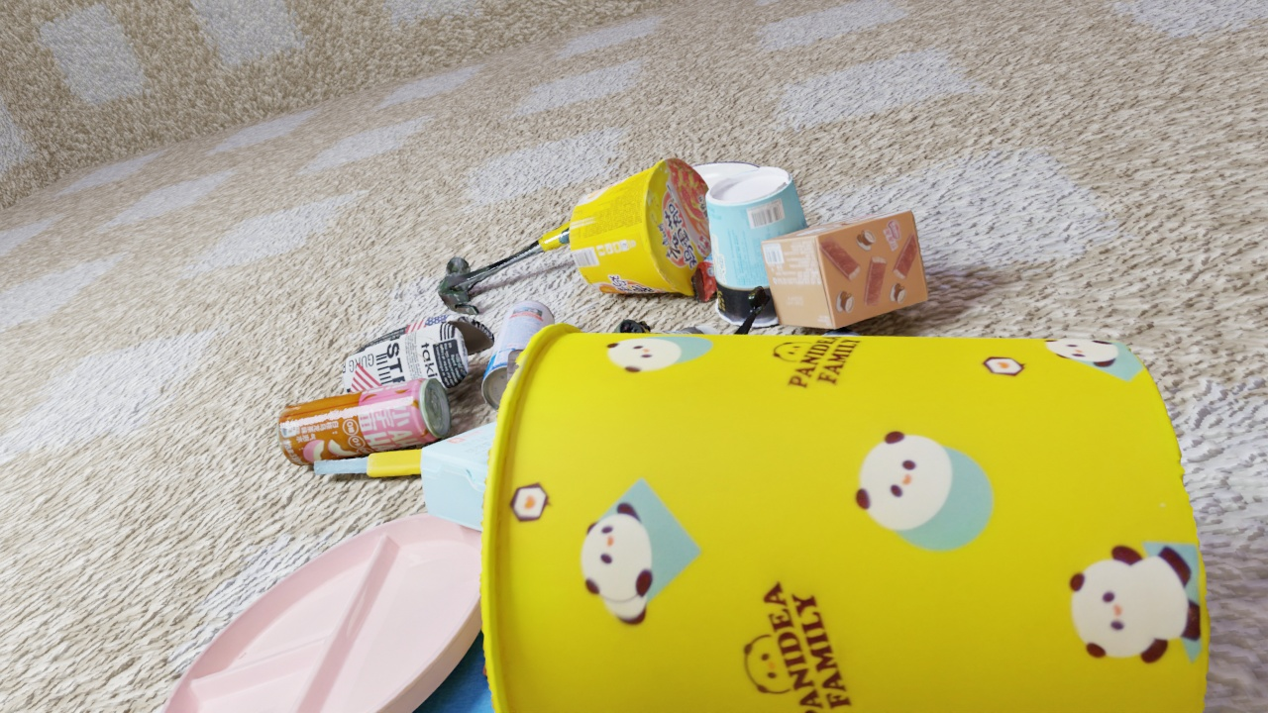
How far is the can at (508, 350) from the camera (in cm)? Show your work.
Edges: (545, 304), (484, 399)
True size ≈ 10.6 cm
Size in pixels = sqrt((545 - 484)^2 + (399 - 304)^2) = 113 px
Focal length ≈ 910 px
Distance from the camera = focal length * true size / size in pixels = 910 * 10.6 / 113 = 85.4 cm
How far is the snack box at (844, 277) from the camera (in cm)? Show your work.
Edges: (770, 289), (922, 258)
True size ≈ 13.1 cm
Size in pixels = sqrt((922 - 770)^2 + (289 - 258)^2) = 155 px
Distance from the camera = focal length * true size / size in pixels = 910 * 13.1 / 155 = 76.9 cm
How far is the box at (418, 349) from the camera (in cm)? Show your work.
Edges: (350, 356), (489, 348)
True size ≈ 13.6 cm
Size in pixels = sqrt((489 - 350)^2 + (356 - 348)^2) = 139 px
Distance from the camera = focal length * true size / size in pixels = 910 * 13.6 / 139 = 89.0 cm
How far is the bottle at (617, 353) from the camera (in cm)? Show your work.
Edges: (507, 373), (710, 343)
True size ≈ 16.1 cm
Size in pixels = sqrt((710 - 507)^2 + (373 - 343)^2) = 205 px
Distance from the camera = focal length * true size / size in pixels = 910 * 16.1 / 205 = 71.5 cm
